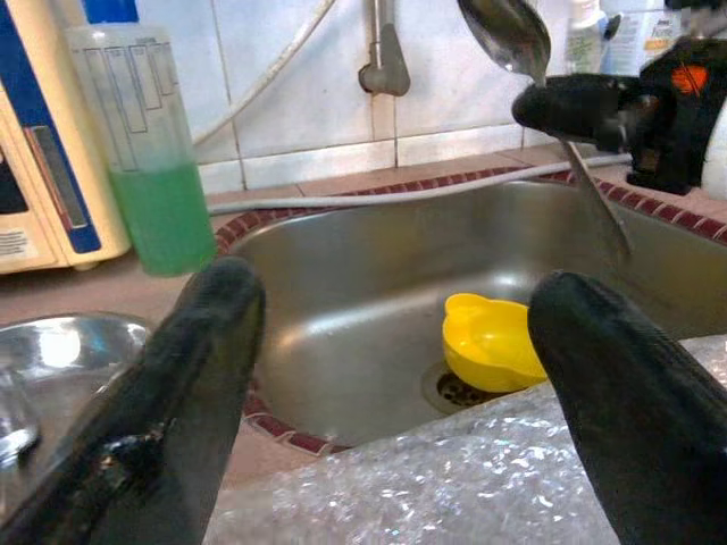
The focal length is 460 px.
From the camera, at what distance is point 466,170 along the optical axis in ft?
1.86

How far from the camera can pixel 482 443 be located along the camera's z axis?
17.7 centimetres

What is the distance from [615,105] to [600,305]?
6.93 inches

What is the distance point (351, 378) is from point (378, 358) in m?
0.04

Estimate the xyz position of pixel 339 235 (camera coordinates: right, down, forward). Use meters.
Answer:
(-0.028, -0.041, 0.497)

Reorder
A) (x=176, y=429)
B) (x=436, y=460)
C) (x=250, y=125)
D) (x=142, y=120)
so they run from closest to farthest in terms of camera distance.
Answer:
(x=176, y=429) < (x=436, y=460) < (x=142, y=120) < (x=250, y=125)

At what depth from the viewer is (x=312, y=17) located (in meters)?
0.44

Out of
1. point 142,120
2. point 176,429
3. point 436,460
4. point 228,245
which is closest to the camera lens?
point 176,429

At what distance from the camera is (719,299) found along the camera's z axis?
39.1 centimetres

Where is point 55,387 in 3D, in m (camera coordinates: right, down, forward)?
(-0.169, 0.063, 0.247)

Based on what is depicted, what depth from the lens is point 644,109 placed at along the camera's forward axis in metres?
0.21

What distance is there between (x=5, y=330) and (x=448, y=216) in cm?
42.4

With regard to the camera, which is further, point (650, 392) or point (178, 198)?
point (178, 198)

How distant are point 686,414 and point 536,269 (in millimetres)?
544

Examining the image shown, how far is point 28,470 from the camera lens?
20.2cm

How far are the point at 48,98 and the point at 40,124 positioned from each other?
18 mm

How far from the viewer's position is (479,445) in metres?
0.18

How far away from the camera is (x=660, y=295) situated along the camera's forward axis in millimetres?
444

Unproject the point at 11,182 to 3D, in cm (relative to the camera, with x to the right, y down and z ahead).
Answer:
(-23.1, -6.0, 29.6)

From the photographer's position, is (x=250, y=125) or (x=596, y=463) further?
(x=250, y=125)

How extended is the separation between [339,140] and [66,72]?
1.013 feet

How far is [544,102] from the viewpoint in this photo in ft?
0.78

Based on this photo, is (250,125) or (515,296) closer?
(250,125)
